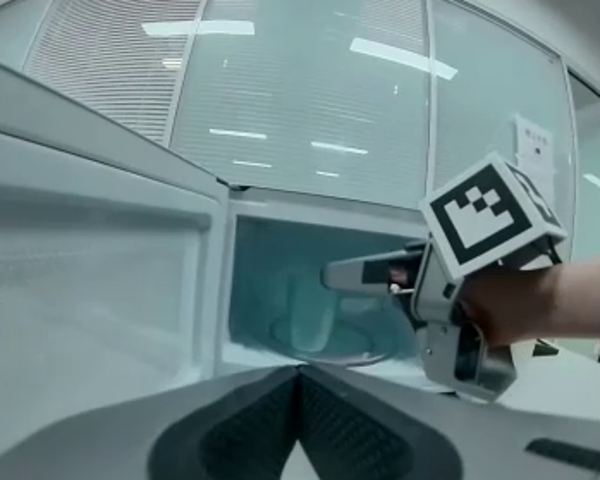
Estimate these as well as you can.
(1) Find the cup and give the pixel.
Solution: (310, 313)
